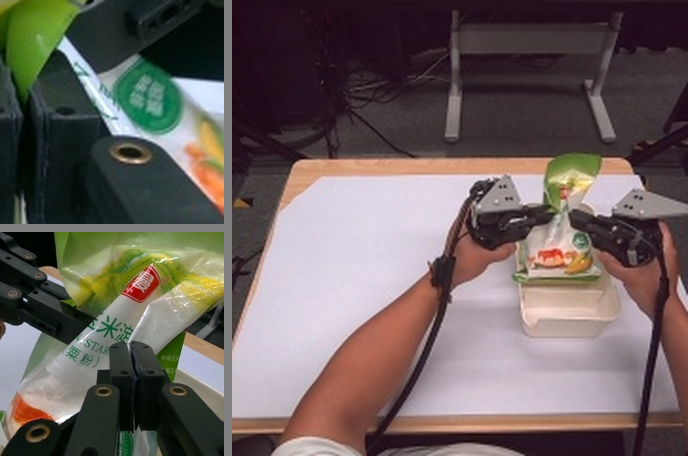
depth of the point at (112, 3)
Measure in centimetres. Round it. Leave out the unit. 15
Is the camera more than 5 cm away from the point at (120, 201)? Yes
What's the depth of the point at (94, 166) in this frame? Measure in centimetres. Round it. Leave out the unit. 8
